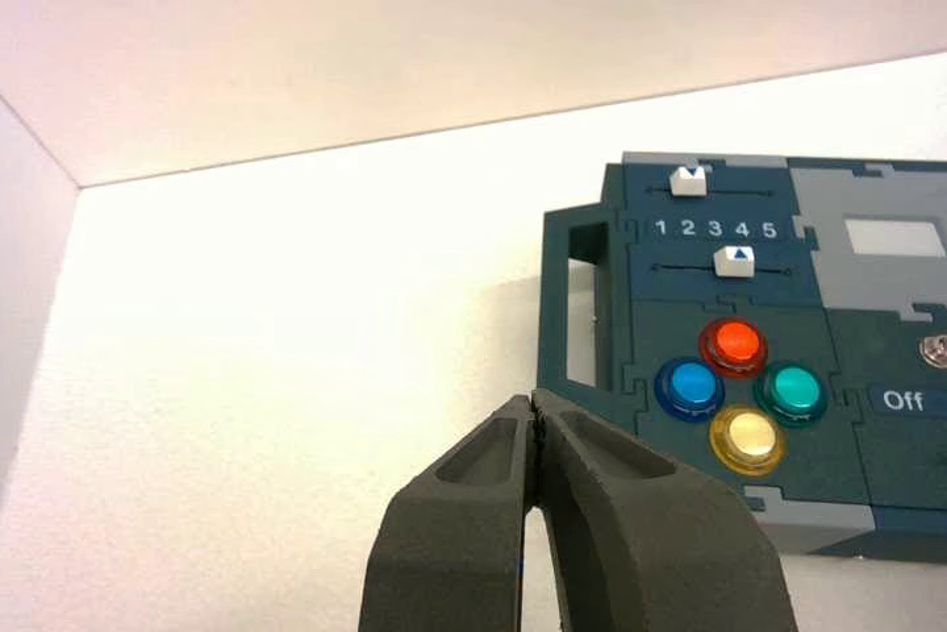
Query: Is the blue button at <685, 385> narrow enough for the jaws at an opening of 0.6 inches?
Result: No
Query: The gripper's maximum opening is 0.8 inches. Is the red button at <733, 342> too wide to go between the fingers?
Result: Yes
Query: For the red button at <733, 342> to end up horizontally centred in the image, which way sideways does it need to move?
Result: Left
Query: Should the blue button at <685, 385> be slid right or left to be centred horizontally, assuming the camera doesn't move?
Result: Left
